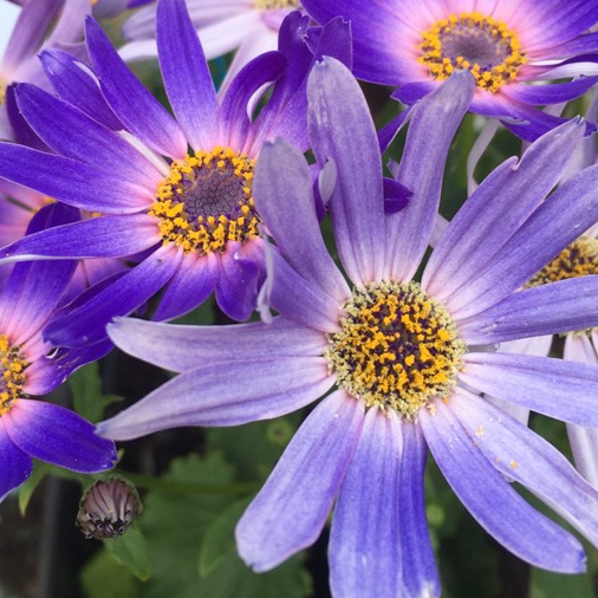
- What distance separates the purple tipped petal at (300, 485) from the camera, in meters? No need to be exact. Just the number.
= 0.14
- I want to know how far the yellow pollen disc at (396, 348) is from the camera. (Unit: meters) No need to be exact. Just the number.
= 0.16
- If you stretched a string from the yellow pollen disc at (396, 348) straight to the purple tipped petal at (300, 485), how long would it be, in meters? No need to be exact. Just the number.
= 0.02
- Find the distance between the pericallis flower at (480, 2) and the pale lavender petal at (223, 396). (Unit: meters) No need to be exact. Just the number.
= 0.07
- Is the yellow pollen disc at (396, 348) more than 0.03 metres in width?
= No.
